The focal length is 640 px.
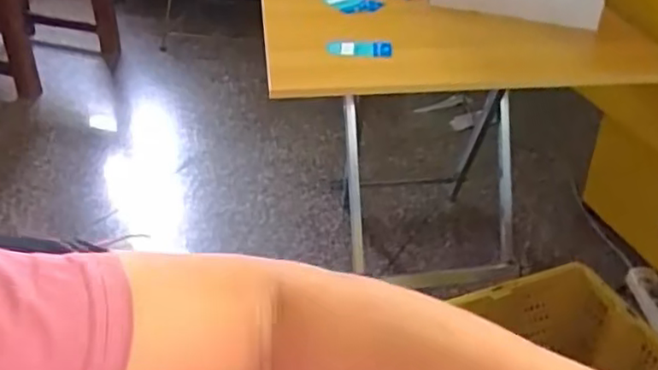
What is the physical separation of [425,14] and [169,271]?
778mm

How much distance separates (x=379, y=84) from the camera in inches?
31.98

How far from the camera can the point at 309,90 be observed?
798 millimetres

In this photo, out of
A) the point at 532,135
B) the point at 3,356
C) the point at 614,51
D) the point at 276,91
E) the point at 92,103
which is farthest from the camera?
the point at 92,103

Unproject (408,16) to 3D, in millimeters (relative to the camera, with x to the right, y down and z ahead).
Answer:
(124, -264, 978)

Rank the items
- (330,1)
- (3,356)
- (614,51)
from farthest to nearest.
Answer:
(330,1) → (614,51) → (3,356)

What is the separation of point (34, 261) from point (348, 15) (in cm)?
83.3

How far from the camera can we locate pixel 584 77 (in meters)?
0.823

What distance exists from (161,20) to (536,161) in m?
1.531

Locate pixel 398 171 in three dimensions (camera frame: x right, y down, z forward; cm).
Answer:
(17.8, -3.6, 161.6)

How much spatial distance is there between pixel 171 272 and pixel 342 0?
84.4cm

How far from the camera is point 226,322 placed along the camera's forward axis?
274 millimetres

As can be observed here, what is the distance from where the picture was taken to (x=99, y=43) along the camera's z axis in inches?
85.67

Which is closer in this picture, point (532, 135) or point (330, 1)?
point (330, 1)

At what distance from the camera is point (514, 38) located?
0.905 metres

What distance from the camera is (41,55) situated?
215.5 centimetres

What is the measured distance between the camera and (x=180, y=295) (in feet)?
0.890

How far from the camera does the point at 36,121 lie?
174.1cm

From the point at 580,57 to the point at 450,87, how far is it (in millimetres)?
223

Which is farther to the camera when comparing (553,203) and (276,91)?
(553,203)

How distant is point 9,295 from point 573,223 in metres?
1.304

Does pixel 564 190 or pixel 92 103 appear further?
pixel 92 103

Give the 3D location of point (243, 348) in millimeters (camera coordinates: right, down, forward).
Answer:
(-36, 68, 278)
